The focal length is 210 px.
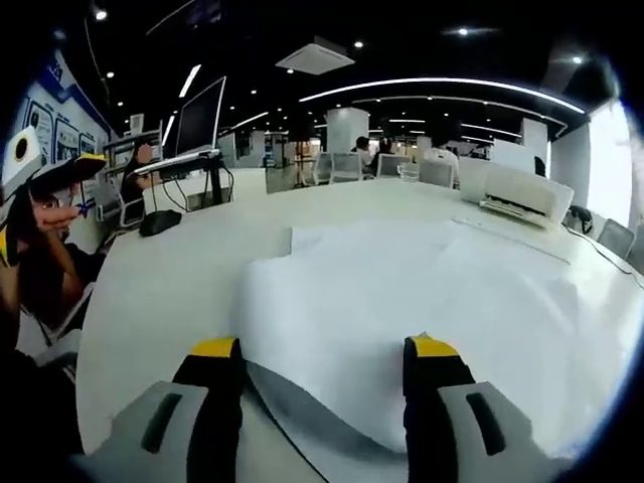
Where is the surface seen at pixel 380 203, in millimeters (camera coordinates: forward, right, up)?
(461, 131, 91)

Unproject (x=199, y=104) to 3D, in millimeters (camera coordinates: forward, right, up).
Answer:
(509, -415, 473)

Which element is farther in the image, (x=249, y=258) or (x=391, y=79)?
(x=391, y=79)

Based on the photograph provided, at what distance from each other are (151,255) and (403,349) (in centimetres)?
31.5

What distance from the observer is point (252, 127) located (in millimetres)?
4486

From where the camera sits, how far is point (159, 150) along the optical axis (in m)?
3.02

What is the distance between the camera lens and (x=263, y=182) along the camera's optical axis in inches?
75.72

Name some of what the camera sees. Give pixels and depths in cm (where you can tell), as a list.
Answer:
- white printer [518,191]
- white table [171,292]: 15.9 cm
- monitor [201,116]: 50.5 cm

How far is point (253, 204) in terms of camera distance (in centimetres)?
45.5

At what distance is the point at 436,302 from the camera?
0.485ft

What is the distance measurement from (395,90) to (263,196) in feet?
16.86

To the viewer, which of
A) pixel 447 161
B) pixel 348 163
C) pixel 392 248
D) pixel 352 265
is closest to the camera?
pixel 352 265

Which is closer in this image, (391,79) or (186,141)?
(186,141)

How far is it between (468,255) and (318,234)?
0.20 metres

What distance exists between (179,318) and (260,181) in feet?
6.37

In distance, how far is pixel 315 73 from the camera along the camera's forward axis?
279.7 centimetres

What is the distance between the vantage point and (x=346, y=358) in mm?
107

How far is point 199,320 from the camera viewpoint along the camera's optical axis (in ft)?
0.43
